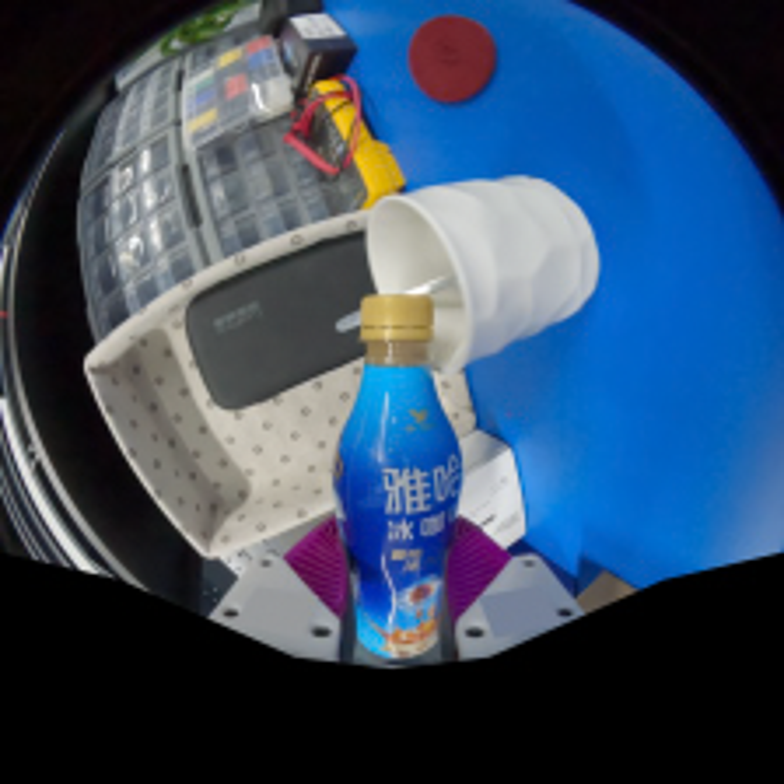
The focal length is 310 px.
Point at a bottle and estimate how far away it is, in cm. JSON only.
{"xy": [400, 491], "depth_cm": 9.6}
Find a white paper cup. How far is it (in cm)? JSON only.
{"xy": [491, 260], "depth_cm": 9.2}
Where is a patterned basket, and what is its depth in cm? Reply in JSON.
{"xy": [176, 414], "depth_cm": 27.9}
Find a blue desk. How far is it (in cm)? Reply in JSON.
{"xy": [649, 351], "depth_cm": 11.6}
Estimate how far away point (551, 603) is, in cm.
6.3
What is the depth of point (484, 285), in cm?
9.3
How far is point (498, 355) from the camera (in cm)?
24.7
